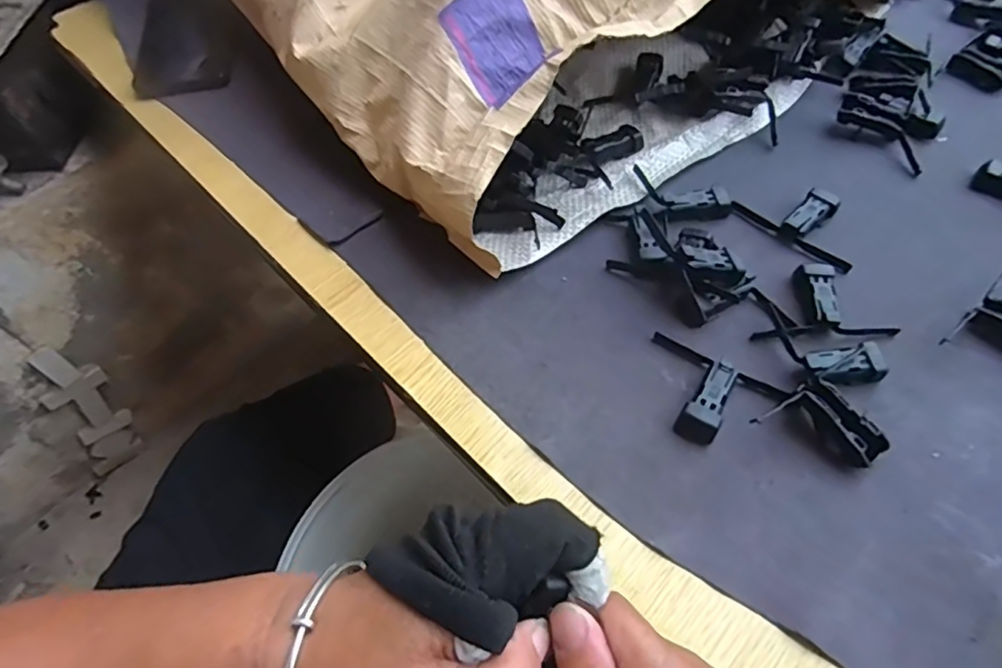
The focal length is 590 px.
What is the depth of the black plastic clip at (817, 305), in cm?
35.4
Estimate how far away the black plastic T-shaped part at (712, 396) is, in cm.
32.3
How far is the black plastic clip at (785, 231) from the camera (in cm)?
39.7
